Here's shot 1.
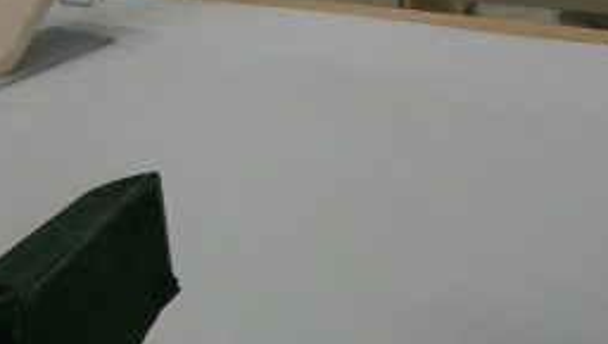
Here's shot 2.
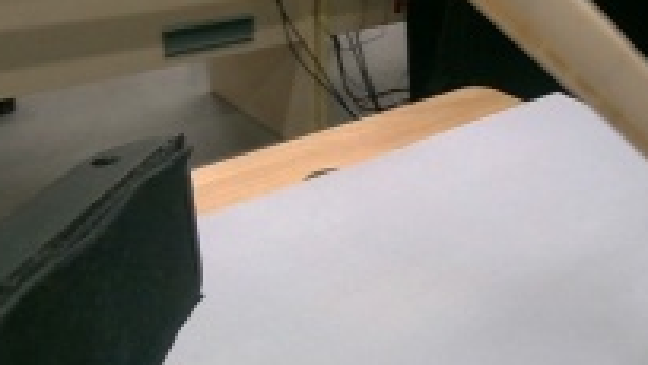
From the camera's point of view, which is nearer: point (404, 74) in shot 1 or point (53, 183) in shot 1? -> point (53, 183) in shot 1
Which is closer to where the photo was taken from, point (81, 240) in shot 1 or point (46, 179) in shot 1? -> point (81, 240) in shot 1
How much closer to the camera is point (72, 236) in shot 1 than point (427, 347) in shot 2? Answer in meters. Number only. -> 0.281
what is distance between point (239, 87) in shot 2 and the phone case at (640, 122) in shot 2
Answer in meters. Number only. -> 2.003
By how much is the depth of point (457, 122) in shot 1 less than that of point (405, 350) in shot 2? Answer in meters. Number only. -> 0.050
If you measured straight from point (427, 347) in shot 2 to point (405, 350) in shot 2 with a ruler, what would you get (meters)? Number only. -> 0.012
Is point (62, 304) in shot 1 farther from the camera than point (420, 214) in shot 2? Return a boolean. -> False
